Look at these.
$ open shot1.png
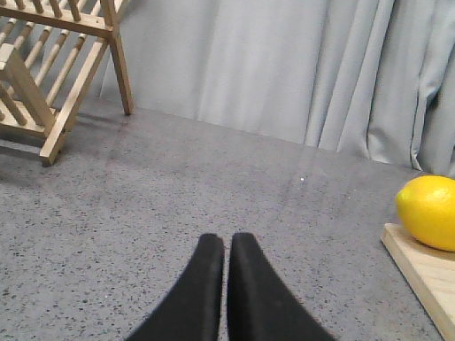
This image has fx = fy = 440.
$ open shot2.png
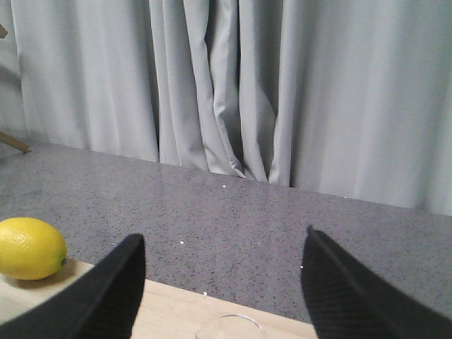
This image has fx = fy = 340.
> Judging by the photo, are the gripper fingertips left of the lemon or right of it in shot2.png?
Right.
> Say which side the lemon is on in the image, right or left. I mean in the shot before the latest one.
Right.
